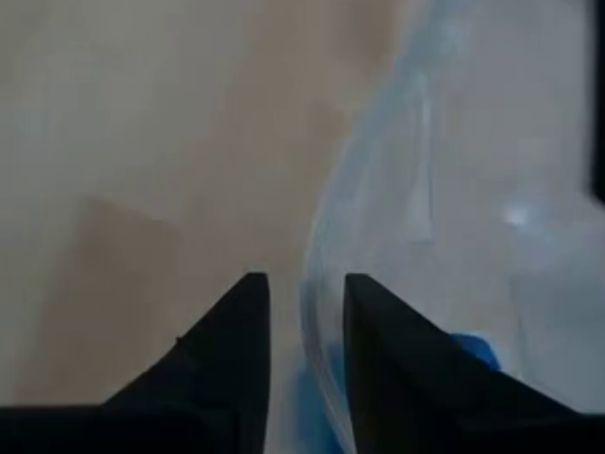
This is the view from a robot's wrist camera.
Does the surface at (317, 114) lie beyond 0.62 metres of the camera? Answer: no
